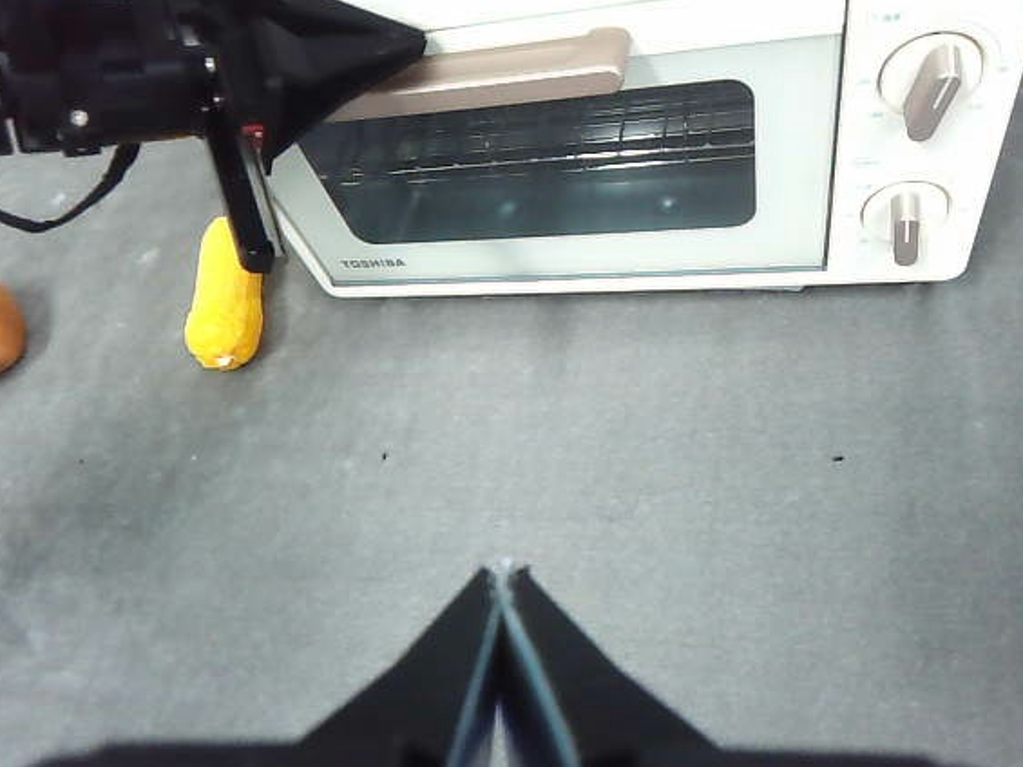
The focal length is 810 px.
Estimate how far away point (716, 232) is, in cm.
42.1
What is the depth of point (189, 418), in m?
0.53
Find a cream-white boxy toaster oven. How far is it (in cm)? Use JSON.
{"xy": [853, 181], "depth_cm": 37.0}
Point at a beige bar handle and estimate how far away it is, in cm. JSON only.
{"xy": [585, 64], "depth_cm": 31.8}
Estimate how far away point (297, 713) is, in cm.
41.1
